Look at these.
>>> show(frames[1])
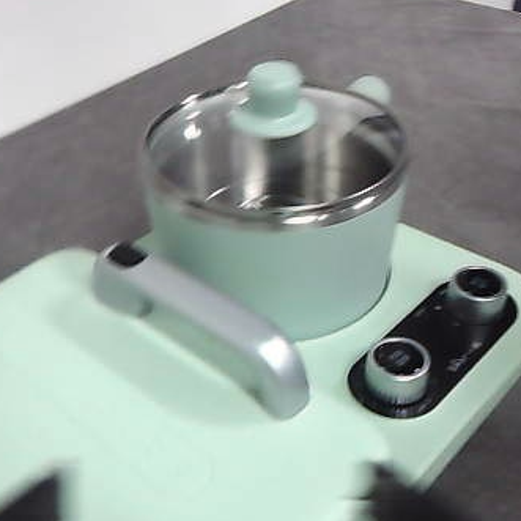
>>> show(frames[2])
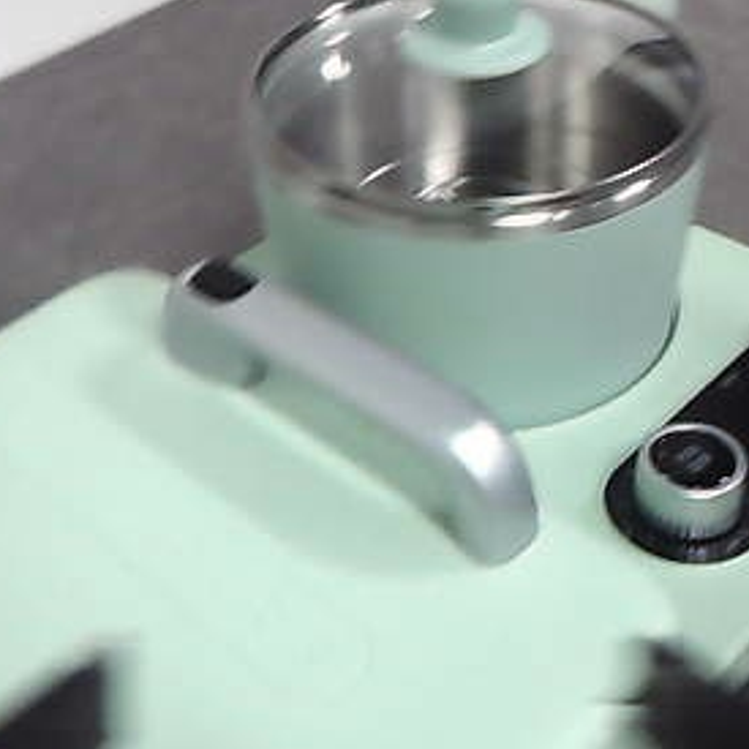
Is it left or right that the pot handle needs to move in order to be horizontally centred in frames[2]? right
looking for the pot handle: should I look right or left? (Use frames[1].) left
